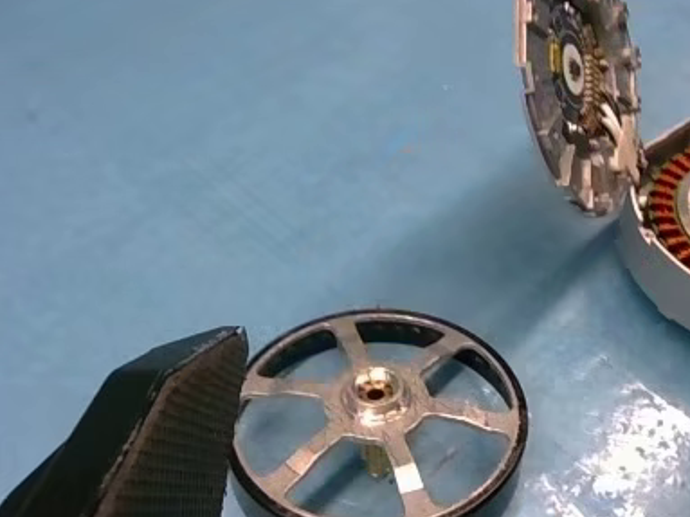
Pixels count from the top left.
measured depth of the spot at pixel (226, 445)	0.099 m
the spot at pixel (442, 332) camera range	0.225 m
closest to lens, the spot at pixel (577, 478) or the spot at pixel (510, 224)	the spot at pixel (577, 478)
camera-to-spot at pixel (478, 451) distance	0.208 m
the spot at pixel (17, 404) range from camera	0.229 m
true distance the spot at pixel (577, 478) to the spot at pixel (478, 451)	0.030 m
measured distance the spot at pixel (226, 445) to the spot at pixel (442, 332)	0.135 m
range the spot at pixel (190, 213) to the spot at pixel (510, 224)	0.127 m
